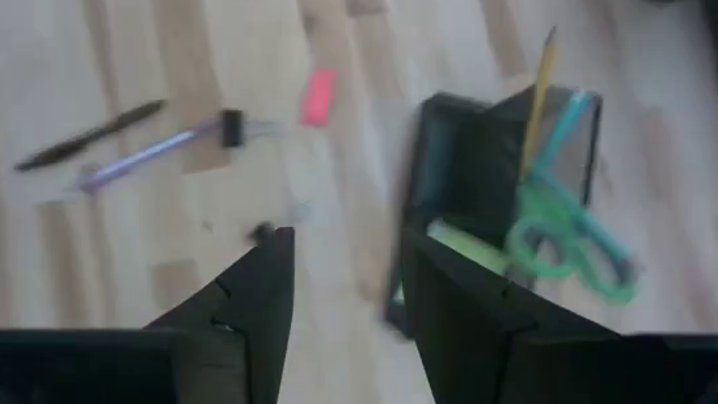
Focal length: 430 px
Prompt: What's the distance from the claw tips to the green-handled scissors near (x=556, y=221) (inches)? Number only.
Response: 9.1

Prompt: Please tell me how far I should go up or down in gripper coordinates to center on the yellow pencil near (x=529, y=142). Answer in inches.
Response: down: 1.4

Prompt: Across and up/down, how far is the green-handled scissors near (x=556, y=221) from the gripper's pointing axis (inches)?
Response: right: 6.1 and down: 2.9

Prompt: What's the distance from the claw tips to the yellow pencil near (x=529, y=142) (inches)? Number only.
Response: 10.2

